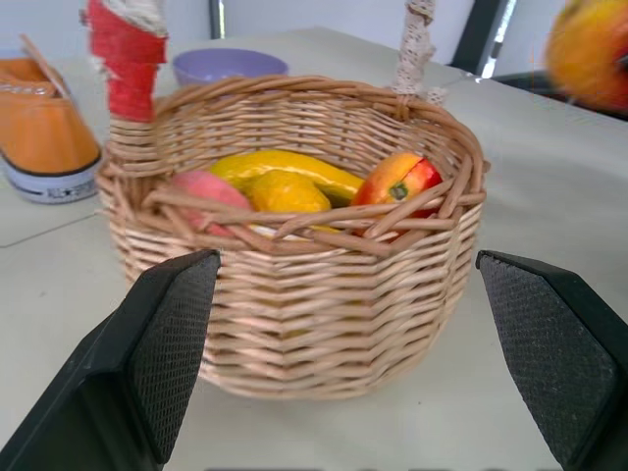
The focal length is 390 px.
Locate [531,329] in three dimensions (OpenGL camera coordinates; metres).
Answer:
(0.045, -0.019, -0.080)

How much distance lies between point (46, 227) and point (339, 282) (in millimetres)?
246

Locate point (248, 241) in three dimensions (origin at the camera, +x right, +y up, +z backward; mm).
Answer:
(-23, -2, -136)

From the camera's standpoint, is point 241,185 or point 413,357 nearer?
point 413,357

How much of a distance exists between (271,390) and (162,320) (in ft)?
0.41

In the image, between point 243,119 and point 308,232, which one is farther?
point 243,119

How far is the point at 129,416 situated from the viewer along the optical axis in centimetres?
6.1

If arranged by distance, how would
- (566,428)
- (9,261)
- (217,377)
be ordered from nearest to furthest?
(566,428) < (217,377) < (9,261)

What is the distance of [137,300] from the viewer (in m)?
0.07

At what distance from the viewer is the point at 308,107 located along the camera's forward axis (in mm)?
289

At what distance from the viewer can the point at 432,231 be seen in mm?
152

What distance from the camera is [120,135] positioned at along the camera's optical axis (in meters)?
0.14

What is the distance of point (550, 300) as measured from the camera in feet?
0.24

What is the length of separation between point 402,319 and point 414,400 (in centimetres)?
5.4

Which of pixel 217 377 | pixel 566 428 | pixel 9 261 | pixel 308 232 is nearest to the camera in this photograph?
pixel 566 428

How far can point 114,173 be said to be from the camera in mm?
147

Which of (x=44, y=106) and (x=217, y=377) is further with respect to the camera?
(x=44, y=106)

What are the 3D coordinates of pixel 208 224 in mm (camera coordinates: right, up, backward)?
(-38, 5, -138)

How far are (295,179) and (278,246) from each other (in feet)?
0.41

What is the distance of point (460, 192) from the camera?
6.31 inches

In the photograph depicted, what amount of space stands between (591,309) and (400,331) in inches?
4.30

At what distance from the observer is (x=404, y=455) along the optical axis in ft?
0.57

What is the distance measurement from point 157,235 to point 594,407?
5.38 inches
